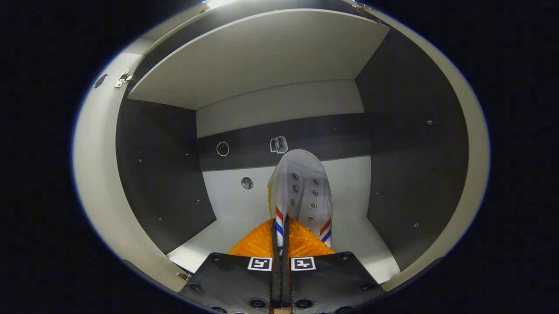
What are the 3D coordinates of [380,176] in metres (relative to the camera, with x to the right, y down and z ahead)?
(0.222, 0.042, 0.249)

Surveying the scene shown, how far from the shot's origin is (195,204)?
13.45 inches

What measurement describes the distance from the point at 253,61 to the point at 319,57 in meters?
0.126

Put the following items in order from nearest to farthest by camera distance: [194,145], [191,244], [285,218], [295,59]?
[285,218], [295,59], [191,244], [194,145]

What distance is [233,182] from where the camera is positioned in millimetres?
380

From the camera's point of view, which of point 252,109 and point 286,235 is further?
point 252,109

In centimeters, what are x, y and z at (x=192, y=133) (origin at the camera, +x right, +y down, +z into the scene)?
(-27.7, -9.7, 37.2)

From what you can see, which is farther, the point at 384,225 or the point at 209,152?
the point at 209,152

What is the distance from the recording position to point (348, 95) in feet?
0.944

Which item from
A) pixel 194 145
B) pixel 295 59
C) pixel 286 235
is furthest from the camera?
pixel 194 145

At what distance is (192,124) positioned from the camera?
0.371 m

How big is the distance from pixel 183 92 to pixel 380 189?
53.0cm

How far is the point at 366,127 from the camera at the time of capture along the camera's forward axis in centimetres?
29.0

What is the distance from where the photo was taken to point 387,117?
0.616 ft

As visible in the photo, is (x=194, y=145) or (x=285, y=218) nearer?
(x=285, y=218)

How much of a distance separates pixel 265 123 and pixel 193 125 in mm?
247

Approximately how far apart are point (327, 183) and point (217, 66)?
291 millimetres

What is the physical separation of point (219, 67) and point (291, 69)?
0.149 meters

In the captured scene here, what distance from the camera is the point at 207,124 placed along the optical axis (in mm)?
374

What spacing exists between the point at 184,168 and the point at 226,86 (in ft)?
0.902

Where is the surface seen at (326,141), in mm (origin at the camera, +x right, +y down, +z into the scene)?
(111, -49, 318)

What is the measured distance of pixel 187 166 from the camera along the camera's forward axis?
339mm

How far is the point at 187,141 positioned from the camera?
0.349 meters
